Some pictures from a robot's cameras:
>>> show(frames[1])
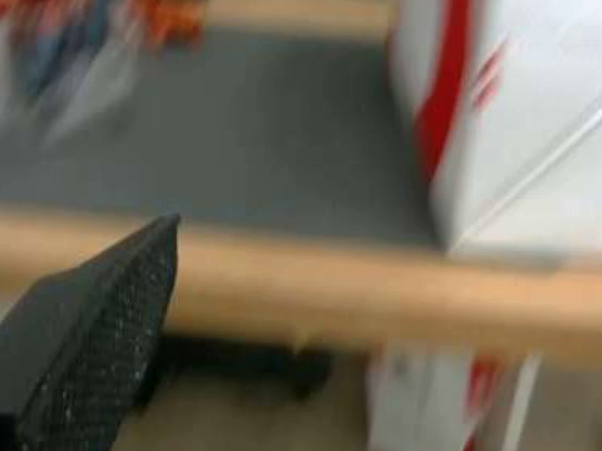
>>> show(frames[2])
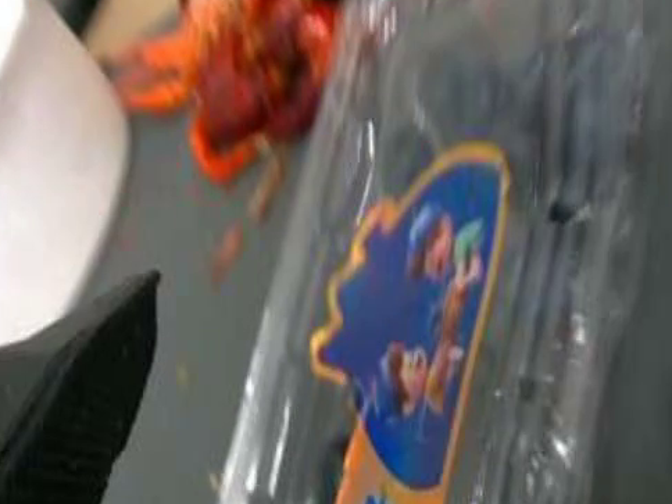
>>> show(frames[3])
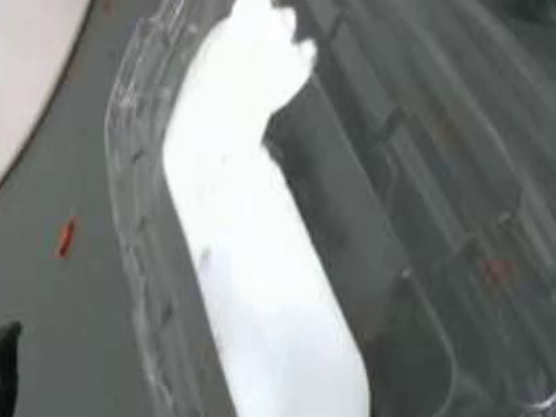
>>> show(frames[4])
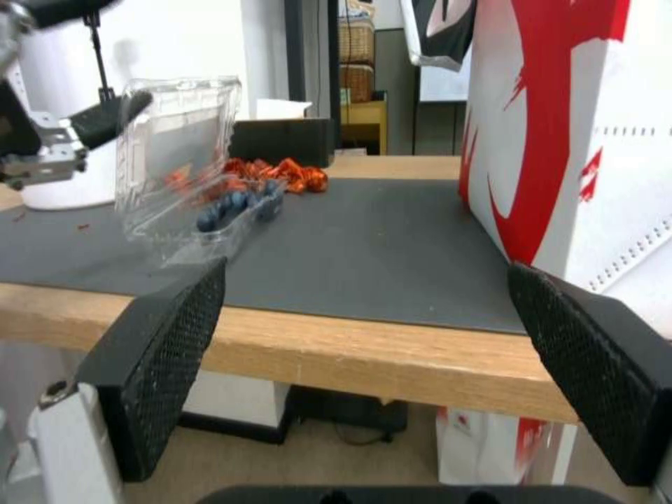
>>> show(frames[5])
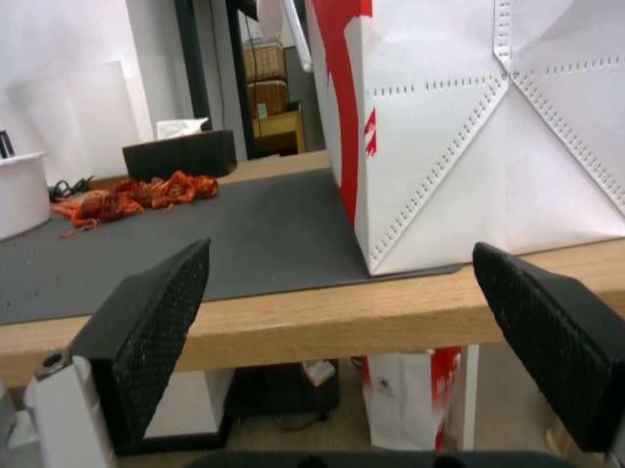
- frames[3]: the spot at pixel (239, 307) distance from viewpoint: 161mm.
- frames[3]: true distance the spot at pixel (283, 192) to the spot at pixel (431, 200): 35mm.
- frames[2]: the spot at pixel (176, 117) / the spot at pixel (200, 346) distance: 146mm.
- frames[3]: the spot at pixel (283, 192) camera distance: 163mm.
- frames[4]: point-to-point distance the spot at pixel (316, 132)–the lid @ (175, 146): 433mm.
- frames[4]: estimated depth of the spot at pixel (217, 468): 1116mm.
